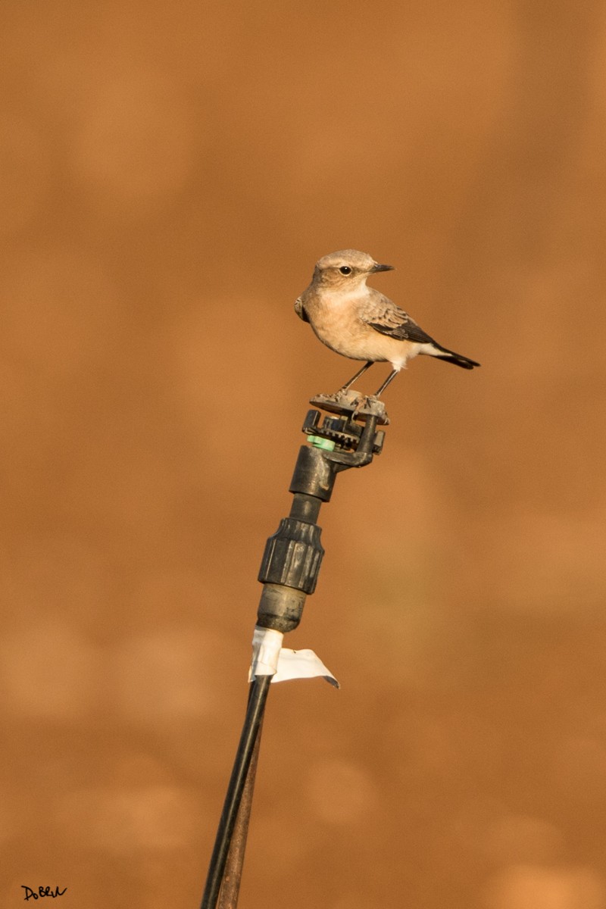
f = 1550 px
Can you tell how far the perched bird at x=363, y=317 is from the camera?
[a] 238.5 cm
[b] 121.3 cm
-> b
